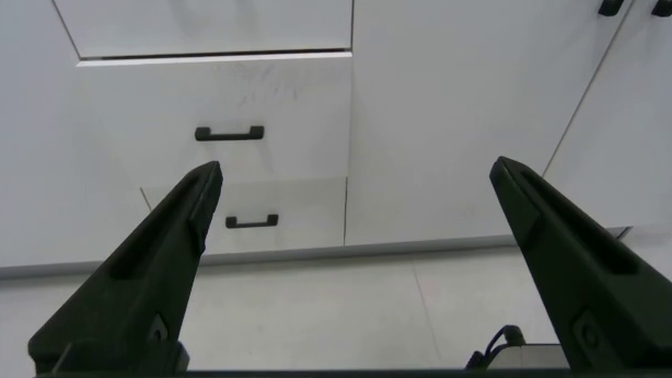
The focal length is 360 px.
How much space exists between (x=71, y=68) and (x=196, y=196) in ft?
1.79

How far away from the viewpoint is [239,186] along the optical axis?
0.66 meters

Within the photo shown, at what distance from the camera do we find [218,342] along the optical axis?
0.73m

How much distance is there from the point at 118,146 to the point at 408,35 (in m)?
0.48

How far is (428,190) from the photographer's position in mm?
711

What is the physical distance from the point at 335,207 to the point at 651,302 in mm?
645

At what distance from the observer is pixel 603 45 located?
0.55m

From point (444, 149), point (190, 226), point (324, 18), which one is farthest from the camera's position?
point (444, 149)

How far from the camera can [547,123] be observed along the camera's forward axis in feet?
2.08

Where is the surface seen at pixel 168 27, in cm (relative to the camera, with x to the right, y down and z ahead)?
(-22.6, -21.7, 48.1)

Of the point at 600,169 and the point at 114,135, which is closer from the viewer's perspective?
the point at 114,135

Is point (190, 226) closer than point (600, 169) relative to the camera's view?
Yes

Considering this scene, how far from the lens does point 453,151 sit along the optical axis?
654mm

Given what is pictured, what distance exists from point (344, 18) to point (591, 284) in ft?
1.58

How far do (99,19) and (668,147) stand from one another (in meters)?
0.99

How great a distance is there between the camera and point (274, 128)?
1.855 feet

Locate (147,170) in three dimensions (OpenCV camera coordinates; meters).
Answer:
(-0.317, -0.031, 0.597)

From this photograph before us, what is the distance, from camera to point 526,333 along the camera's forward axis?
2.480 feet

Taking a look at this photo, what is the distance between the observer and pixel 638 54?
565 millimetres

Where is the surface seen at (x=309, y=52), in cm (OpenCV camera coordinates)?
(-3.9, -19.7, 51.9)

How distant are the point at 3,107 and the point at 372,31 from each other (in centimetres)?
55.6

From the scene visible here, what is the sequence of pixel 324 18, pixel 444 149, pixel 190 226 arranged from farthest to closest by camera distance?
1. pixel 444 149
2. pixel 324 18
3. pixel 190 226

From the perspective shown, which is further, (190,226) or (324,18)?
(324,18)
